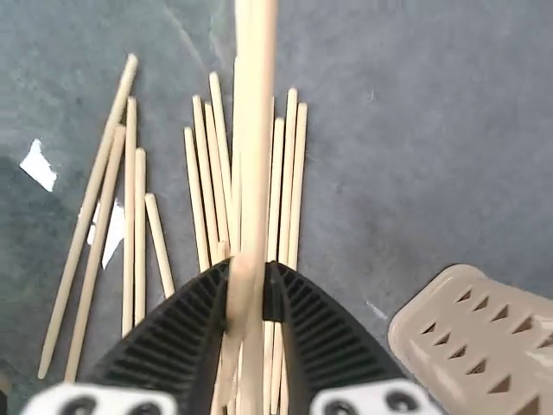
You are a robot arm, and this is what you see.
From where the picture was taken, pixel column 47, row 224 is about 0.227 meters away.
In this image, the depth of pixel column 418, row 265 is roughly 0.237 meters.
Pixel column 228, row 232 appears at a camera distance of 0.232 meters.
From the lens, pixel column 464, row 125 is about 0.235 meters away.
